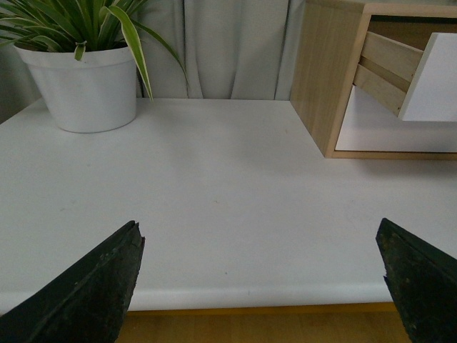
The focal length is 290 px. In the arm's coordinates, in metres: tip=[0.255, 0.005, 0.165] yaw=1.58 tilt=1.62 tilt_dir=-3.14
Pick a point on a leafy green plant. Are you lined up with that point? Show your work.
Leafy green plant: at (80, 26)
Going straight down, the gripper lands: below the picture
Error right in the picture ≈ -0.222 m
Error up in the picture ≈ 0.375 m
Picture right, in the arm's axes = (cos(yaw), sin(yaw)) = (cos(1.58), sin(1.58)) = (-0.009, 1.000)
Picture up, in the arm's axes = (-sin(yaw), cos(yaw)) = (-1.000, -0.009)
Move = error right × picture right + error up × picture up = -0.222 × (-0.009, 1.000) + 0.375 × (-1.000, -0.009) = (-0.373, -0.225) m
Target = tip + move = (0.255, 0.005) + (-0.373, -0.225) = (-0.118, -0.220) m
Length of the move = √((-0.373)² + (-0.225)²) = 0.436 m
Lined up (within 0.02 m)? 0.436 ≥ 0.02, so no
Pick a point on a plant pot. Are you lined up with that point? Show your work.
Plant pot: at (89, 93)
Going straight down, the gripper lands: below the picture
Error right in the picture ≈ -0.226 m
Error up in the picture ≈ 0.374 m
Picture right, in the arm's axes = (cos(yaw), sin(yaw)) = (cos(1.58), sin(1.58)) = (-0.009, 1.000)
Picture up, in the arm's axes = (-sin(yaw), cos(yaw)) = (-1.000, -0.009)
Move = error right × picture right + error up × picture up = -0.226 × (-0.009, 1.000) + 0.374 × (-1.000, -0.009) = (-0.372, -0.229) m
Target = tip + move = (0.255, 0.005) + (-0.372, -0.229) = (-0.117, -0.224) m
Length of the move = √((-0.372)² + (-0.229)²) = 0.437 m
Lined up (within 0.02 m)? 0.437 ≥ 0.02, so no
